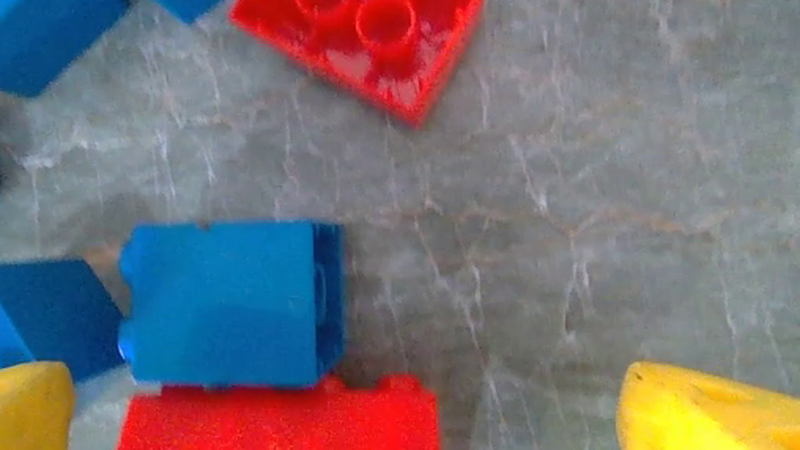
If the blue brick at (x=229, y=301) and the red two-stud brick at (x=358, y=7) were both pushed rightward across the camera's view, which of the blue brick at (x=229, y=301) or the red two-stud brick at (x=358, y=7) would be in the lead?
The red two-stud brick
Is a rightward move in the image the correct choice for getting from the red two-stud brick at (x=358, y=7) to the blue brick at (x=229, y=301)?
No
